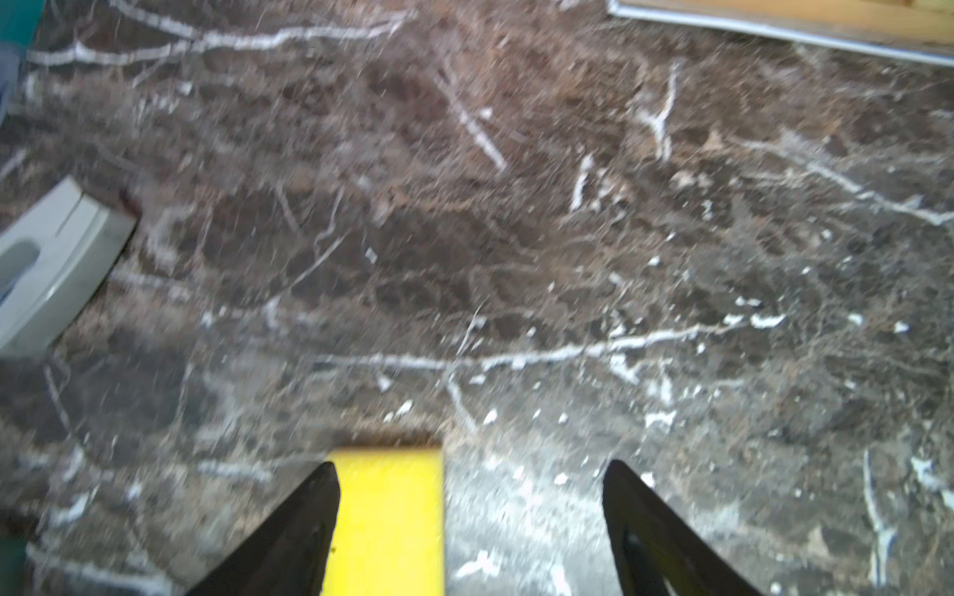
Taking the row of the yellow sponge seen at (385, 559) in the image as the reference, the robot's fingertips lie above it.
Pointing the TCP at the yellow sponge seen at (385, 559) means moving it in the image down.
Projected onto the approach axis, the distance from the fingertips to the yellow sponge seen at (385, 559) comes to 0.04 m.
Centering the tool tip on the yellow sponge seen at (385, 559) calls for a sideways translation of 0.04 m left.
